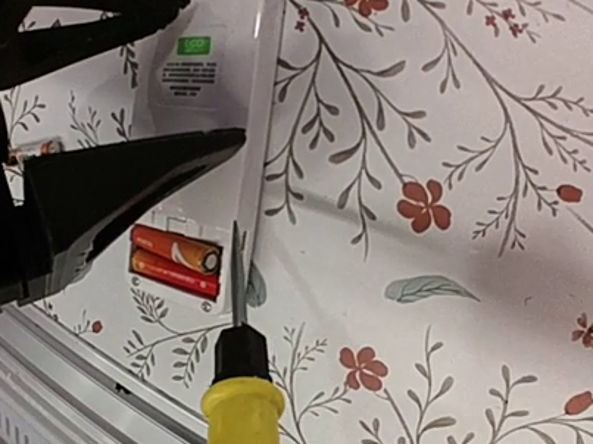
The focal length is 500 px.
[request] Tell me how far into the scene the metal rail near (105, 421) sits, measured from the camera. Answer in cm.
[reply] About 24.4 cm.
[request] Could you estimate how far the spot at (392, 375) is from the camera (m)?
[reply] About 0.174 m.
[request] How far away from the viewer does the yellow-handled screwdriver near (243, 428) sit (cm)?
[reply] About 9.4 cm.
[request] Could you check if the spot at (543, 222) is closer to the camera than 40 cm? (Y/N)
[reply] Y.
